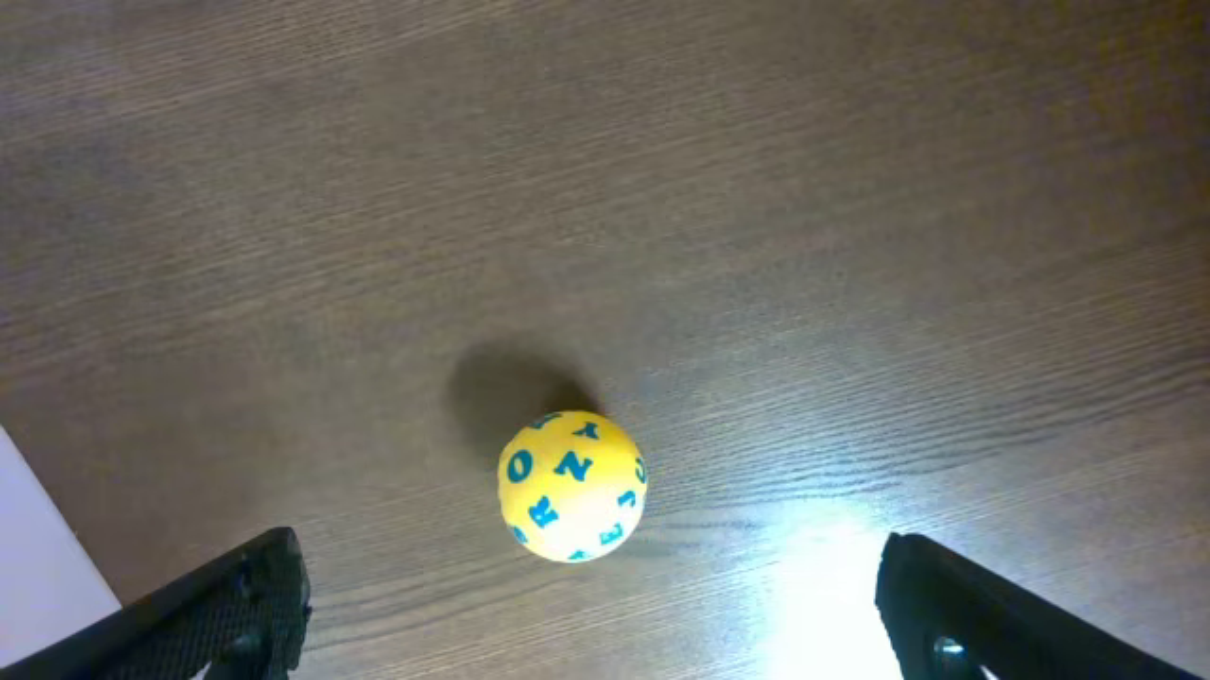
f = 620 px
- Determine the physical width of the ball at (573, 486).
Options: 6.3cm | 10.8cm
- 6.3cm
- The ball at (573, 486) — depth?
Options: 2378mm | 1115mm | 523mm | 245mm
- 245mm
